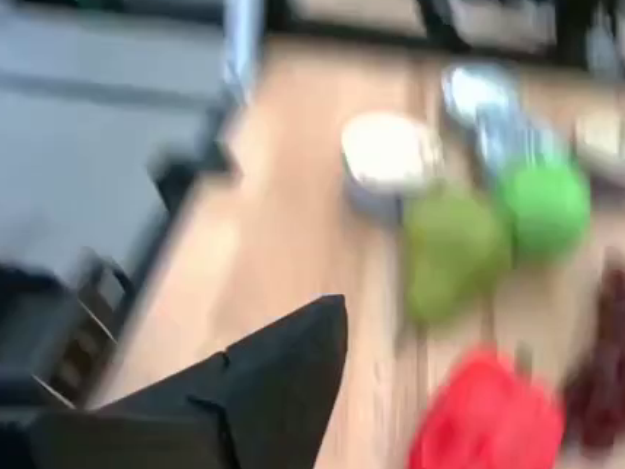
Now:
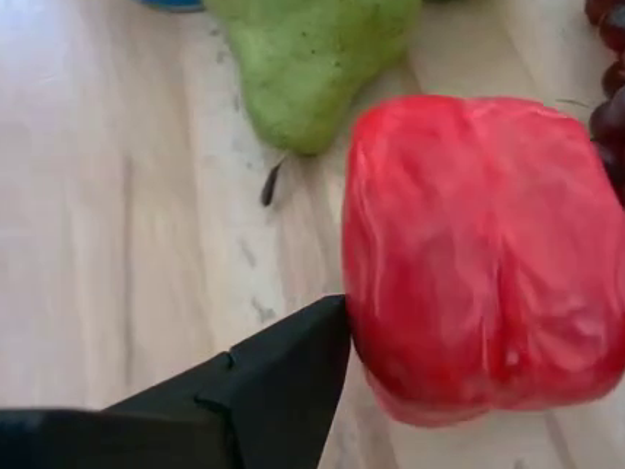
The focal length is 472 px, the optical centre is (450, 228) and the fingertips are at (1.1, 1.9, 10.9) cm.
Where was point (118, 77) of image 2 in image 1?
[333, 248]
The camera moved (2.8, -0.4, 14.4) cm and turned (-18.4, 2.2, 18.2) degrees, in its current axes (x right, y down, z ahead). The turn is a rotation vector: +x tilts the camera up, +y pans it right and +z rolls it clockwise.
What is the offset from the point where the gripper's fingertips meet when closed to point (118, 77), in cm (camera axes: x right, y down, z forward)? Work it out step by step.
In image 1: (333, 248)
Lens distortion: small
Without the rotation = (333, 248) rotated by (18.4, -2.2, -18.2) degrees = (298, 136)
Shift in x = 298 − 118 = 180 px
Pixels from centre = 298 − 450 = -152 px
Depth = (focal length × move right − pixels from centre × move ahead) ÷ shift = (472 × 2.8 − (-152) × 14.4) ÷ 180 = (1321.6 − (-2188.8)) ÷ 180 = 3510.4 ÷ 180 = 19.5 cm
Right of the camera ≈ -13.9 cm
Down from the camera ≈ -6.3 cm
From the fingertips = (right, down, depth) − fingertips = (-13.9, -6.3, 19.5) − (1.1, 1.9, 10.9) = (-15.0, -8.2, 8.6) cm
Between the fingers? no
